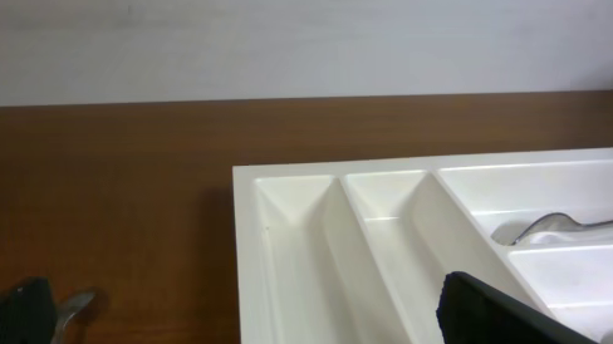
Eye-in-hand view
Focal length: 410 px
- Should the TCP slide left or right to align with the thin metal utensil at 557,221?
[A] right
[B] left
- A
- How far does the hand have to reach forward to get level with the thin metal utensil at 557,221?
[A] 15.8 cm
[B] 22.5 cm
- B
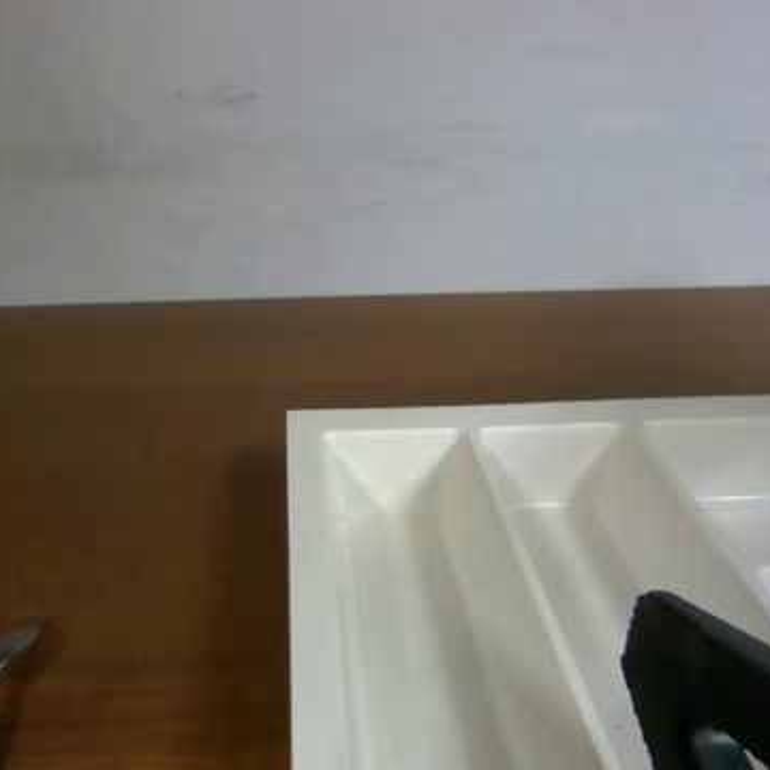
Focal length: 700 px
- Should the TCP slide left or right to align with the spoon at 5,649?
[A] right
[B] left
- B
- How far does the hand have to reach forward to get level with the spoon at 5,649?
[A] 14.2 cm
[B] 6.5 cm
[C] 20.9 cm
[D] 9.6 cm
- A
